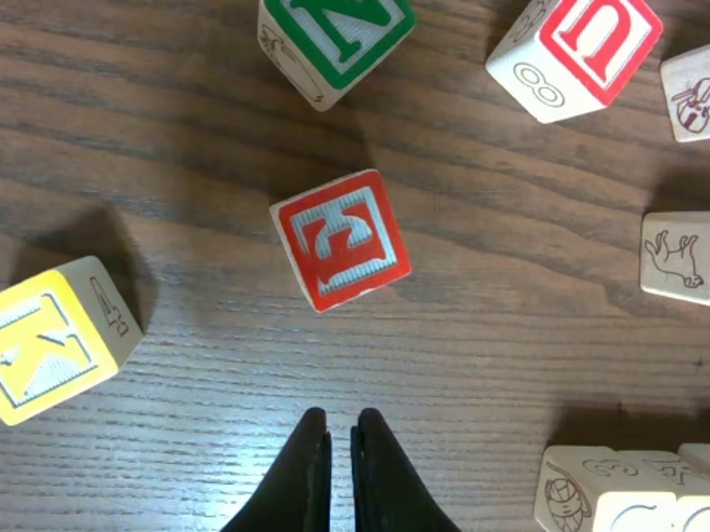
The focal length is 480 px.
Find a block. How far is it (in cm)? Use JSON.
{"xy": [43, 340], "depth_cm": 11.5}
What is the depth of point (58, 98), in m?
0.136
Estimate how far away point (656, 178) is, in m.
0.175
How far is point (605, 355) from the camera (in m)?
0.181
